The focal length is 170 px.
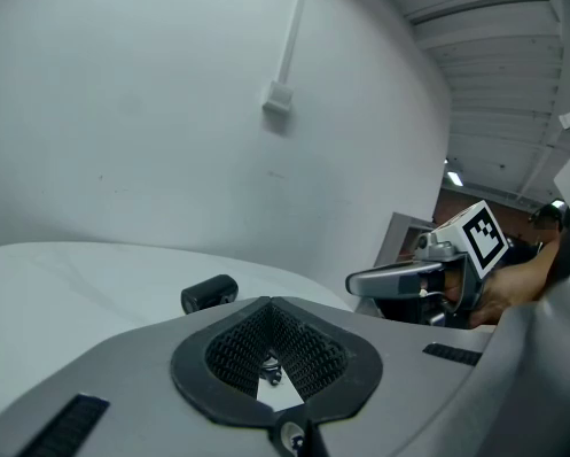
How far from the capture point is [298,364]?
3.24 inches

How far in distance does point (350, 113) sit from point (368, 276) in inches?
31.01

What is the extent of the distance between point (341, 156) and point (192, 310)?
30.94 inches

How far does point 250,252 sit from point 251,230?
0.311 feet

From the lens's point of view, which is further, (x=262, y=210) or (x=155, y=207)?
(x=262, y=210)

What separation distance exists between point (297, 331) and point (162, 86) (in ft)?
2.162

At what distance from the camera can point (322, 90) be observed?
579 millimetres

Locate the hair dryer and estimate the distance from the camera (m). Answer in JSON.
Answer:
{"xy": [209, 293], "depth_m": 0.320}

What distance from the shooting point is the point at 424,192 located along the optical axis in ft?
4.228

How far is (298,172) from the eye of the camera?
66.6cm

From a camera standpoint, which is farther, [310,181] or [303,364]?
[310,181]

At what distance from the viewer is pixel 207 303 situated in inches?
12.09

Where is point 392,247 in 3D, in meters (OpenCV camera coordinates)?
(0.768, 0.143, 1.155)

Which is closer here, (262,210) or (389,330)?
(389,330)

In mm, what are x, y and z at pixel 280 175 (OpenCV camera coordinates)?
(-15, -201, 633)

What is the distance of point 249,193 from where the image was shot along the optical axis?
603 millimetres

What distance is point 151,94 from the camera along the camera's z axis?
1.111 ft

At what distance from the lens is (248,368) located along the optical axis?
82mm
